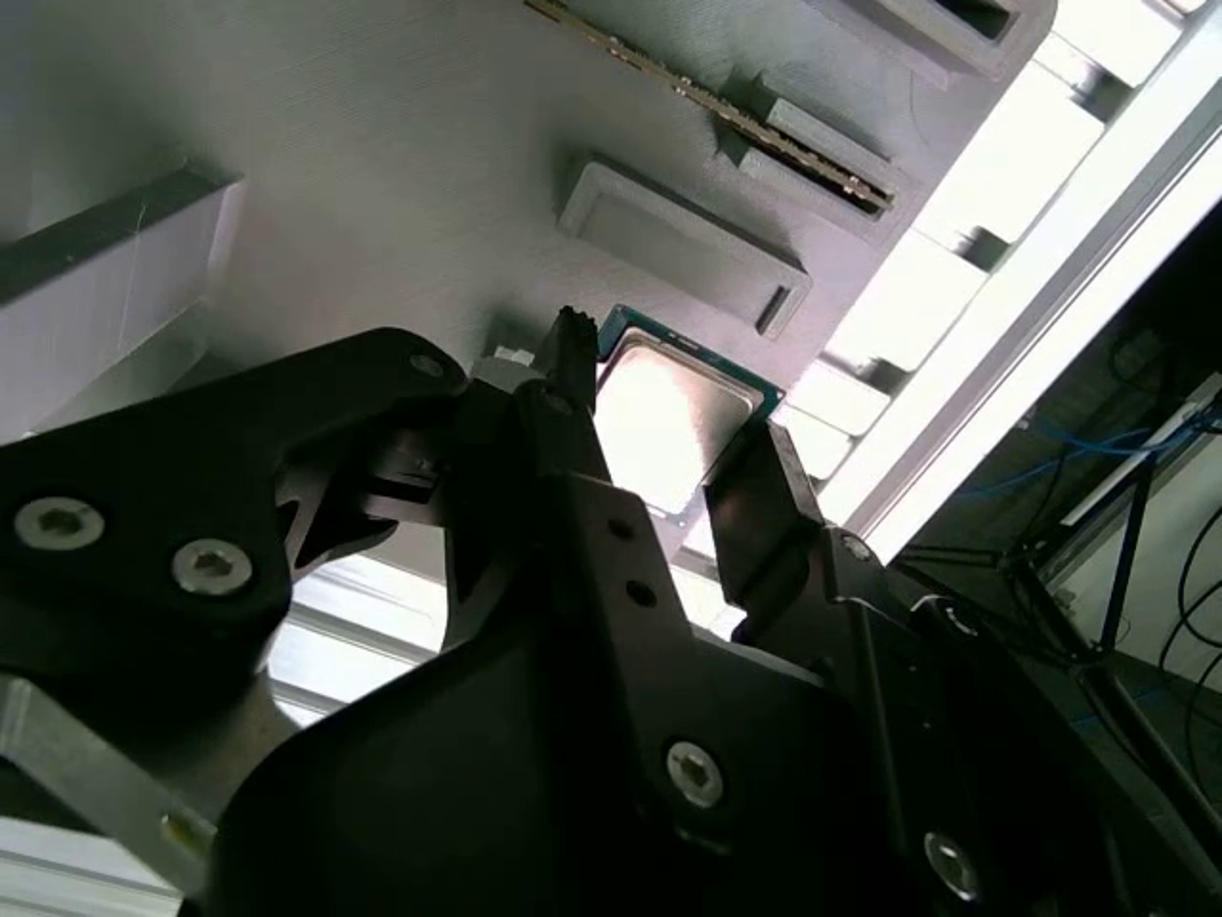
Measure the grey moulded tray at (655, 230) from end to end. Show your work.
Actual span ~ 5.8 cm
Opposite edges: (573, 187), (797, 307)
Apparent span = sqrt((797 - 573)**2 + (307 - 187)**2) = 254 px
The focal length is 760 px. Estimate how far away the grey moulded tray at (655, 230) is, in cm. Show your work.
Depth = focal length * actual span / apparent span = 760 * 5.8 / 254 = 17.4 cm
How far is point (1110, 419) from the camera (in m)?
1.192
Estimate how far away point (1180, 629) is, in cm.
126.6
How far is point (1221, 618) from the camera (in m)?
1.253
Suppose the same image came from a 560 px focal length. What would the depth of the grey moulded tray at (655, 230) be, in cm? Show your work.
Depth = focal length * actual span / apparent span = 560 * 5.8 / 254 = 12.8 cm
